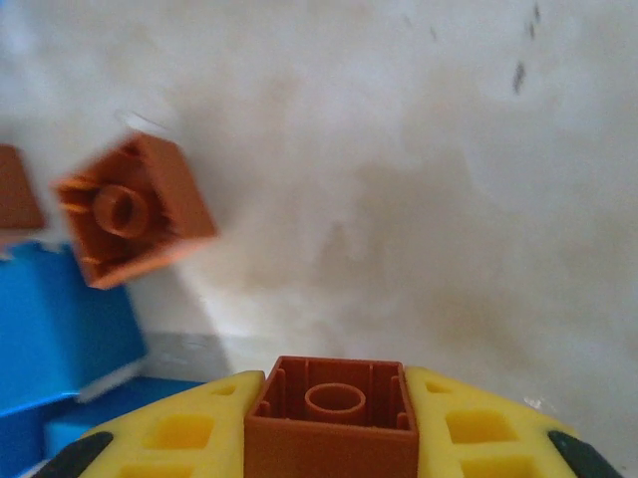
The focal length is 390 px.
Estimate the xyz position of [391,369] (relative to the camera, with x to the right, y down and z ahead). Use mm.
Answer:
(15, 27, 83)

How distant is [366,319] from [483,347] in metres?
0.03

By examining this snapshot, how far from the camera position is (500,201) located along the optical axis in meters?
0.10

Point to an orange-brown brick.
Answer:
(331, 403)

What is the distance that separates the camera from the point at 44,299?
101mm

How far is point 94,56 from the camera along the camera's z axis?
0.420 ft

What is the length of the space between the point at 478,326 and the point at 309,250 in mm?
51

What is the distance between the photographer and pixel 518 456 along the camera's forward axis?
56 millimetres

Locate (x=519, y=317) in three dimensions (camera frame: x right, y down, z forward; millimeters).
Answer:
(53, 20, 103)

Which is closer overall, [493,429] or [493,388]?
[493,429]

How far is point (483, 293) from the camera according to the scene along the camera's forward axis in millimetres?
105

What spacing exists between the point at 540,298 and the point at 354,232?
0.05m

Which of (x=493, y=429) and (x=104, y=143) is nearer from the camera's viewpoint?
(x=493, y=429)

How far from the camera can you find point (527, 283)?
0.335 feet

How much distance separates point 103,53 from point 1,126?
4.9 centimetres

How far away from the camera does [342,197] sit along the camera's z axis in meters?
0.11

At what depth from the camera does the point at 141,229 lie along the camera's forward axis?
0.10 meters

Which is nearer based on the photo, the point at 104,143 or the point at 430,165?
the point at 430,165
